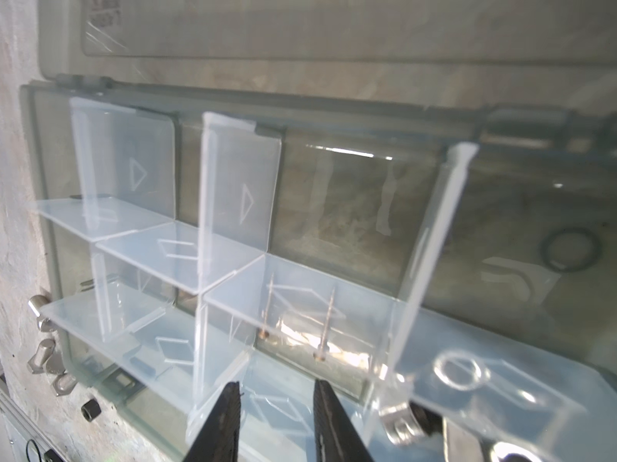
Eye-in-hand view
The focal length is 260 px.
does the tool need to go right to center on the black hex nut seen at (90, 409)
1) Yes
2) No
2)
up or down, gripper frame, gripper line to the black hex nut seen at (90, 409), how far
1) 0.221m up
2) 0.221m down
2)
Robot, how far forward along the tool axis is the black hex nut seen at (90, 409) from your fingertips?
1) 0.143m
2) 0.069m
1)
